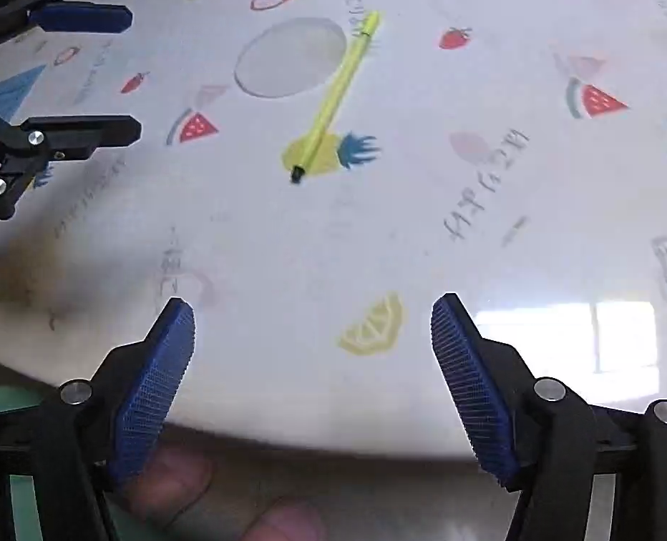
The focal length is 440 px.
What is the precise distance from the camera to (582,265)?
0.642 feet

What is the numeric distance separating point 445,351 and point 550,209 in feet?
0.47

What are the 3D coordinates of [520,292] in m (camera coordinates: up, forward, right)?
(-0.013, 0.199, 0.090)

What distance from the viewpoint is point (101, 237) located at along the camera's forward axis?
0.27 meters

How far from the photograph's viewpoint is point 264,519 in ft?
1.81

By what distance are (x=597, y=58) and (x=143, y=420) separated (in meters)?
0.33

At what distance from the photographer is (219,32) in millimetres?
345

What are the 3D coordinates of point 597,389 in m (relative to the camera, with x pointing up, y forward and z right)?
(-0.059, 0.172, 0.120)

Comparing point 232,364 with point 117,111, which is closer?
point 232,364

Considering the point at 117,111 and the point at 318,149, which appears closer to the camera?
the point at 318,149

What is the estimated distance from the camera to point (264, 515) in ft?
1.83

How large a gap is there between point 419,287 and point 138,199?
0.642 ft

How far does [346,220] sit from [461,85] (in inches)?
4.72

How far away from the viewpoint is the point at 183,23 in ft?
1.21

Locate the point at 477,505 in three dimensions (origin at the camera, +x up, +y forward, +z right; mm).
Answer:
(-331, 521, 197)

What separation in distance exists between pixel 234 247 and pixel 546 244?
169 millimetres

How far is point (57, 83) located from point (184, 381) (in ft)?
1.27

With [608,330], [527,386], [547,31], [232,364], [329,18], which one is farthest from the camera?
[329,18]

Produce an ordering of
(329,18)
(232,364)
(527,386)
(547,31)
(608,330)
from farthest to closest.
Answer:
(329,18) → (547,31) → (232,364) → (608,330) → (527,386)

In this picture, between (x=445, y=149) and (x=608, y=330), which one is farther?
(x=445, y=149)

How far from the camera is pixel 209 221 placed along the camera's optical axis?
0.844ft

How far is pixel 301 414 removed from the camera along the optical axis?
20.0 centimetres

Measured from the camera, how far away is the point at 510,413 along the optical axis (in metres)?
0.07
